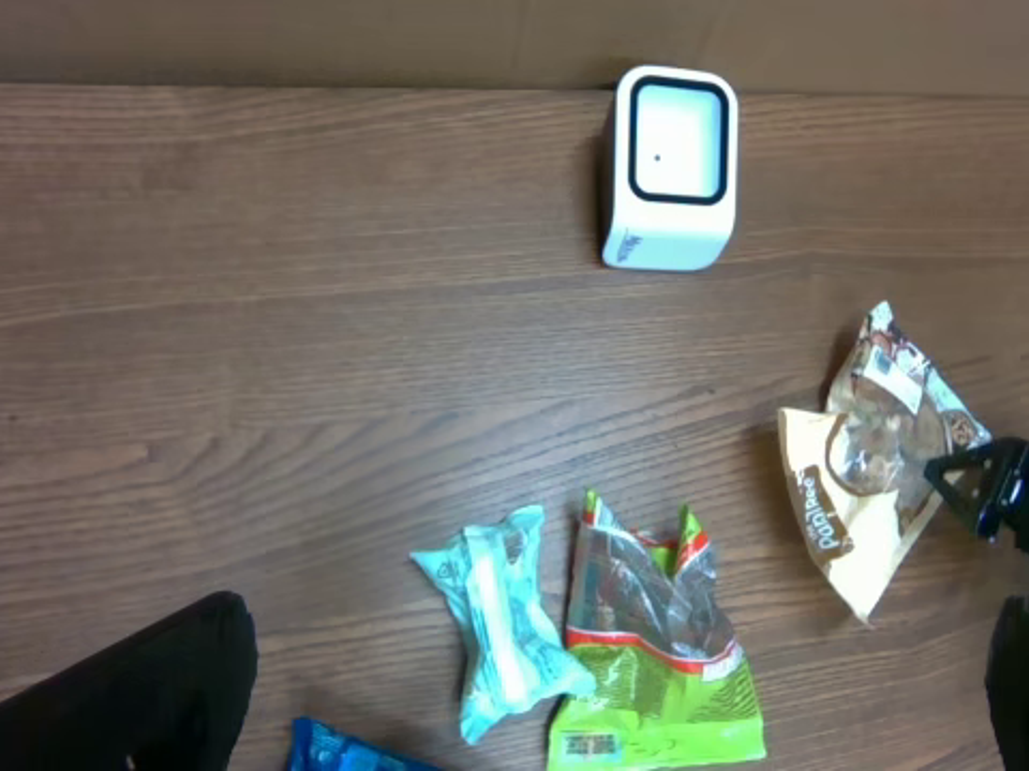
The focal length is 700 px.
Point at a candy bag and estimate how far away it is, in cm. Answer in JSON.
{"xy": [526, 671], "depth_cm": 40.2}
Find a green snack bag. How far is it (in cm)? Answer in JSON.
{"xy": [667, 714], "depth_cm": 42.8}
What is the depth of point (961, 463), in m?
0.481
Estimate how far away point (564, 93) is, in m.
0.566
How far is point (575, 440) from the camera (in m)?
0.490
